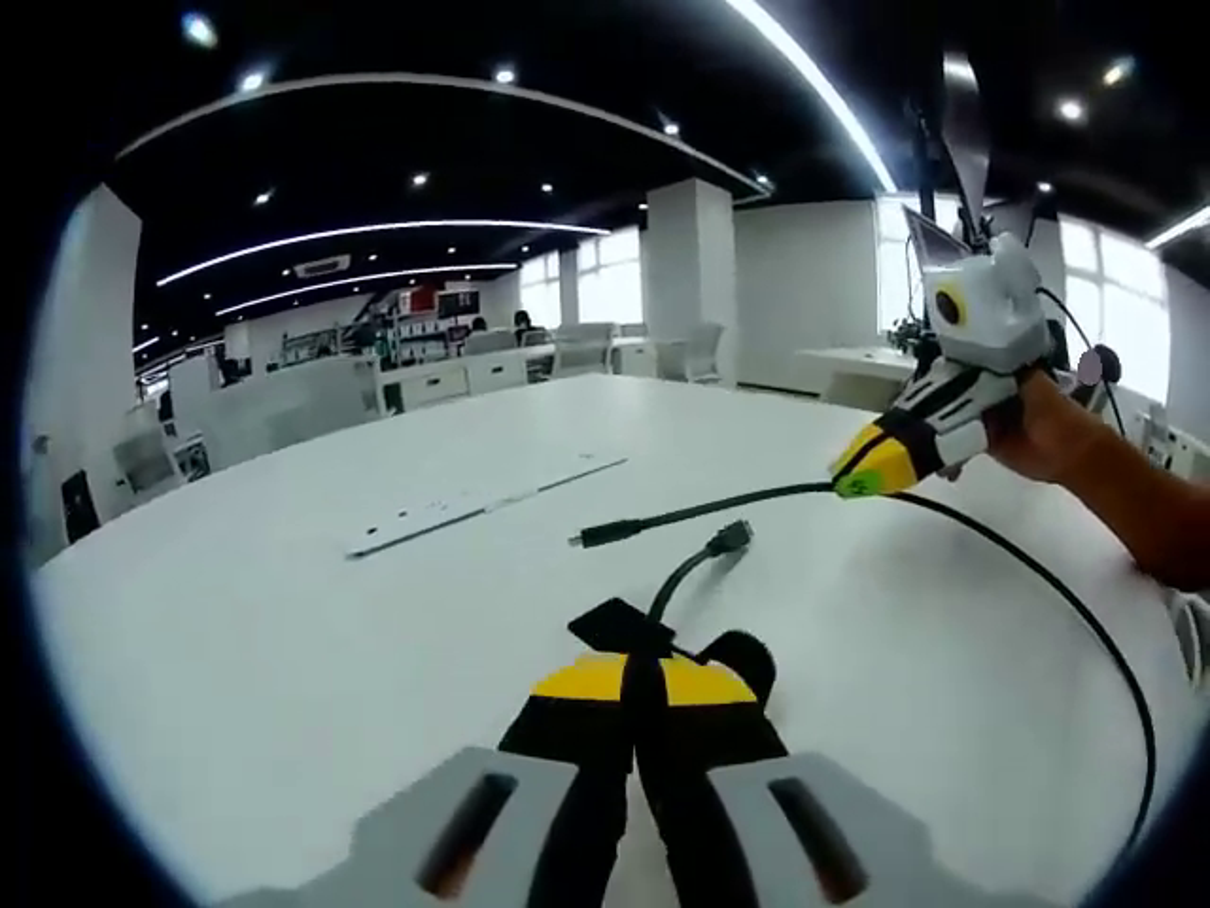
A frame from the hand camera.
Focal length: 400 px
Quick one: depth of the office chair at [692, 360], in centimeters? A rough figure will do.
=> Roughly 337 centimetres
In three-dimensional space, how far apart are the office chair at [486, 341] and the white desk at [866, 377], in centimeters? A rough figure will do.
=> Roughly 324 centimetres
